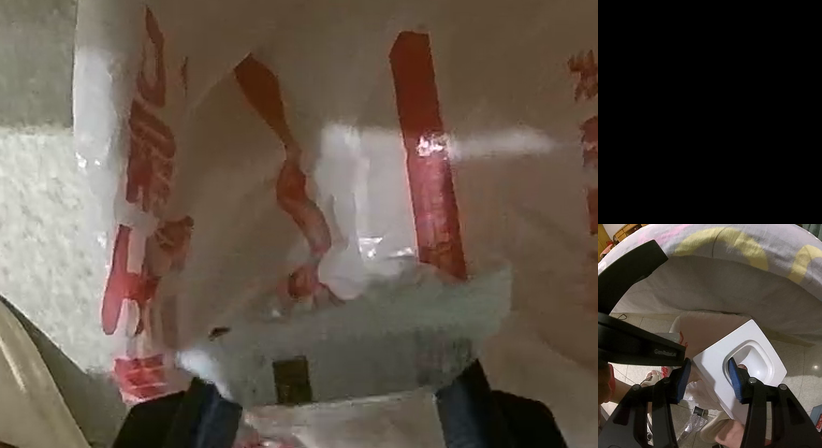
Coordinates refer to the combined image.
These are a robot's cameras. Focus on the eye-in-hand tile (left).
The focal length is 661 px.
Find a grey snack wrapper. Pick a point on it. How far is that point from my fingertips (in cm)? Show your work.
Where the fingertips would meet: pixel (336, 351), depth ≈ 13.1 cm
Grey snack wrapper: pixel (358, 350), depth ≈ 10.1 cm
Ahead = object depth − fingertip depth = 10.1 − 13.1 = -3.0 cm
Right of the fingertips ≈ 0.3 cm
Down from the fingertips ≈ -0.8 cm
Straight-line distance = √(ahead² + right² + down²) = √((-3.0)² + 0.3² + (-0.8)²) = 3.1 cm
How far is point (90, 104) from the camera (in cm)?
17.5
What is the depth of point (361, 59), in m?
0.37
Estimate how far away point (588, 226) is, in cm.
30.8
